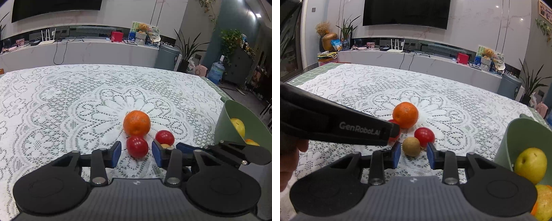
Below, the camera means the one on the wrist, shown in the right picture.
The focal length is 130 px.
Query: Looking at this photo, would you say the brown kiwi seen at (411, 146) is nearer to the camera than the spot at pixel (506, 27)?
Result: Yes.
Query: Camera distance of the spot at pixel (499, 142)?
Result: Somewhere near 0.211 m.
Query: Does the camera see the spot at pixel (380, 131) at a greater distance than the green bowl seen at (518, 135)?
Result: No.
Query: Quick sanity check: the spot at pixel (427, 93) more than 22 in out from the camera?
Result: No.
